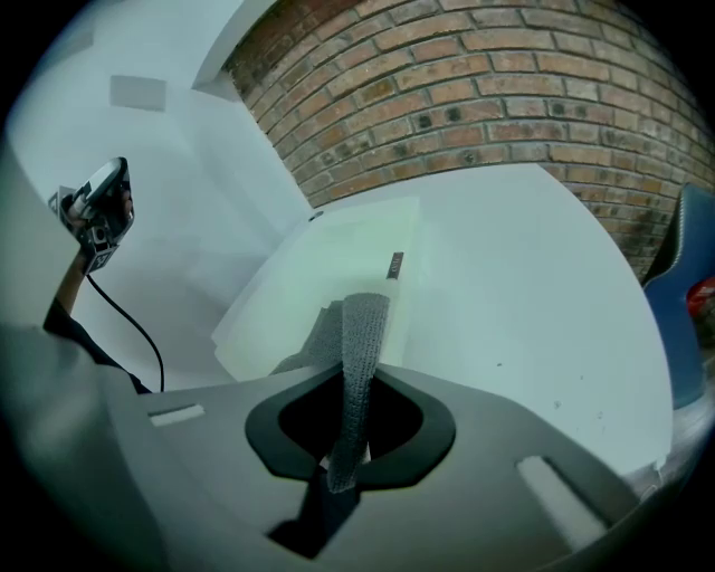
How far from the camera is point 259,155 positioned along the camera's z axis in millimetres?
474

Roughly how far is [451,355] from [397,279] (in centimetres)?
9.5

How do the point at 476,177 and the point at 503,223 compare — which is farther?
the point at 476,177

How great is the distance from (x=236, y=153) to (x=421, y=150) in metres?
0.593

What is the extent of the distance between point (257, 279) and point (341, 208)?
35.2 centimetres

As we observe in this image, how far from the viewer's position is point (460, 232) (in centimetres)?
24.5

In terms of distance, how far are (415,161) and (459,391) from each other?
54.9 cm

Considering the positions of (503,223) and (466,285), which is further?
(503,223)

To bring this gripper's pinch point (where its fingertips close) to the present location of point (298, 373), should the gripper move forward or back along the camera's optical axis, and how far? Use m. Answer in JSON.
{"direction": "back", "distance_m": 0.026}

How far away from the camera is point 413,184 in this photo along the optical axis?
43.3cm

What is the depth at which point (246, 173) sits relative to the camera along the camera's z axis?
453mm

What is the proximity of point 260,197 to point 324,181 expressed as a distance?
0.238m

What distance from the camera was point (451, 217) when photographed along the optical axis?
0.279 meters

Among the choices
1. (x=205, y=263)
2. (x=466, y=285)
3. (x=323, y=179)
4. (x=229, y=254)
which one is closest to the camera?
(x=466, y=285)

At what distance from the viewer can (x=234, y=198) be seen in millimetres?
438

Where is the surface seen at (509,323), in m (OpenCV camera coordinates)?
(0.155, 0.043, 0.136)

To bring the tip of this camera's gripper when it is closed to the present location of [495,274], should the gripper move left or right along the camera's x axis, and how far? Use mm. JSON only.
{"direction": "right", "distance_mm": 176}

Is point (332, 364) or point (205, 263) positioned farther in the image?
point (205, 263)

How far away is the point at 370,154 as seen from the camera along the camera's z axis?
1.457 feet

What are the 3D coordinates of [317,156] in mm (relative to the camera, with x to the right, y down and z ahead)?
(-144, -432, 495)

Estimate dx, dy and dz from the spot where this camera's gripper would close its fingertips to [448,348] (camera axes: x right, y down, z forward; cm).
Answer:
(9.8, 1.5, 4.7)

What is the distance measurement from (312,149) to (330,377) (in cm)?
65.8

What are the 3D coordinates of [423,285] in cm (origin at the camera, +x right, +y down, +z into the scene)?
(8.5, 0.5, 21.5)

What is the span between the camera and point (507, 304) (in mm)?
148

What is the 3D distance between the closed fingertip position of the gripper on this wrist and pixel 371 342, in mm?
28

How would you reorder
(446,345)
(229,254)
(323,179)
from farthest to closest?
1. (323,179)
2. (229,254)
3. (446,345)

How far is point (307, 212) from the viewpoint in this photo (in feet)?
2.227
